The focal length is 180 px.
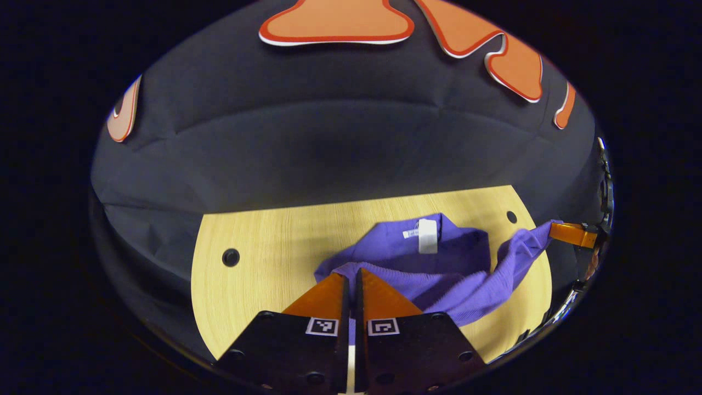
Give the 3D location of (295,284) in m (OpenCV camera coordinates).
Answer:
(-0.114, 0.196, 0.319)

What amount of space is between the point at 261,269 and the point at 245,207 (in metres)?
0.174

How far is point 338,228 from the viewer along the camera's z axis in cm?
40.1

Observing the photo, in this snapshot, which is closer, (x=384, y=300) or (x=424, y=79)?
(x=384, y=300)

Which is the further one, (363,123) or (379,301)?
(363,123)

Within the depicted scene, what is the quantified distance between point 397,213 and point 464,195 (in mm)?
251

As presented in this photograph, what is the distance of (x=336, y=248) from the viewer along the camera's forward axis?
37.0 centimetres

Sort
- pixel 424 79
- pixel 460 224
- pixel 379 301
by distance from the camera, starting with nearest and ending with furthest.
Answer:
pixel 379 301, pixel 424 79, pixel 460 224

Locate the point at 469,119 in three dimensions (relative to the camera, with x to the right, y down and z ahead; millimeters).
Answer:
(181, -143, 191)

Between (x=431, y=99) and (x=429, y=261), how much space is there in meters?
0.332

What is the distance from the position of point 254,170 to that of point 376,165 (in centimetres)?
20.7

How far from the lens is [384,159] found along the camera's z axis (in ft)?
0.918

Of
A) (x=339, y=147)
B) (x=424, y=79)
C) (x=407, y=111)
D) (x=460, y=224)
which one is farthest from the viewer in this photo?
(x=460, y=224)

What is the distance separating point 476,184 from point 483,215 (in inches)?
4.37

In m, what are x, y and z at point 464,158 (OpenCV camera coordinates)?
(0.236, -0.102, 0.296)

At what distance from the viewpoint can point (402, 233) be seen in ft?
1.199

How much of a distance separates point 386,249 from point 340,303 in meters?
0.271

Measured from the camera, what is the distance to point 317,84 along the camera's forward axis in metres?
0.137

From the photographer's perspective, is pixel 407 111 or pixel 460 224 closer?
pixel 407 111

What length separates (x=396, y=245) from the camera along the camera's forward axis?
35.1cm

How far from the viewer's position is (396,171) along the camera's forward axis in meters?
0.321

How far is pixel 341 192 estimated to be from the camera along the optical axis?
15.01 inches

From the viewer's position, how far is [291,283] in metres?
0.320
